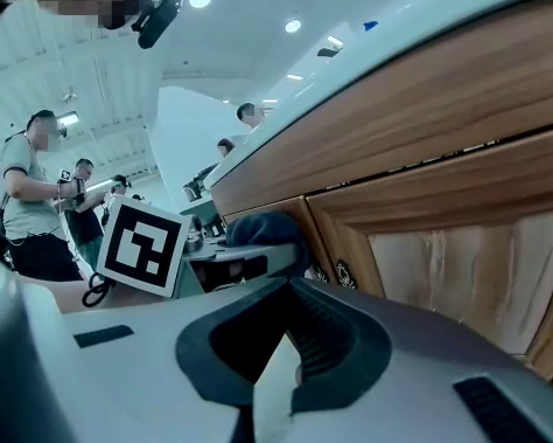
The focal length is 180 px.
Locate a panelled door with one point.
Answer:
(469, 251)

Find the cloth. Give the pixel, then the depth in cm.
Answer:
[260, 227], 19.7 cm

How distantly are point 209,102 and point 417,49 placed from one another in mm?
4620

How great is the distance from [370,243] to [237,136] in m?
4.30

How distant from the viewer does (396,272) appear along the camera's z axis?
0.500ft

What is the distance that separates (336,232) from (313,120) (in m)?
0.11

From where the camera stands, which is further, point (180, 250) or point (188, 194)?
point (188, 194)

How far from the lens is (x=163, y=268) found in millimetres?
129

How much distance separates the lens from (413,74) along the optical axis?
66mm

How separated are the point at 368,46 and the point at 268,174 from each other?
17.0cm

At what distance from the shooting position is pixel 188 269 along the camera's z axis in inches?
5.68

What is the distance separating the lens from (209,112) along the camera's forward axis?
341.0 cm

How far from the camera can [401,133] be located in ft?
0.30

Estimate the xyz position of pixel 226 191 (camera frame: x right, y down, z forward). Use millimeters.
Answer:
(-97, -57, 334)

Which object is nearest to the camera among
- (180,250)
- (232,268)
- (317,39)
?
(180,250)

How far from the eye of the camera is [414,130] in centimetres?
8.4

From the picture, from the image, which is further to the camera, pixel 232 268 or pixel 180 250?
pixel 232 268

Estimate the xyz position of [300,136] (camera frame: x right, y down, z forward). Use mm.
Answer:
(22, -81, 154)

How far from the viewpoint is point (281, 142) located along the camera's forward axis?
0.17 m
